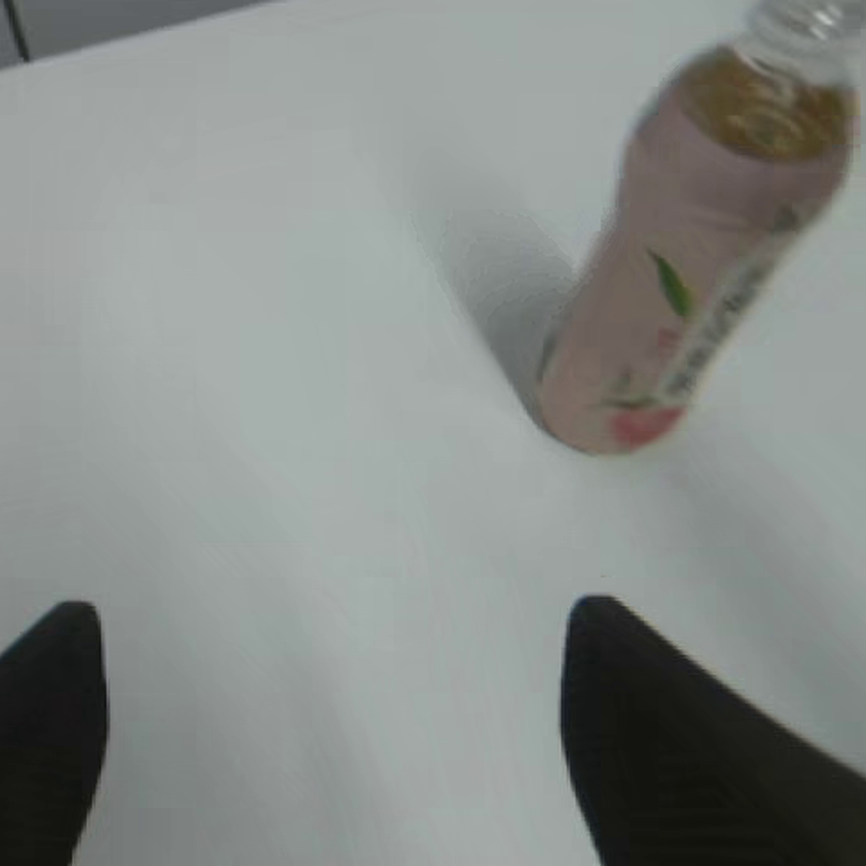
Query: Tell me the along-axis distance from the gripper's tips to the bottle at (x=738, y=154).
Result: 6.2 inches
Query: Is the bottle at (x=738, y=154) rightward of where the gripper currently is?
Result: yep
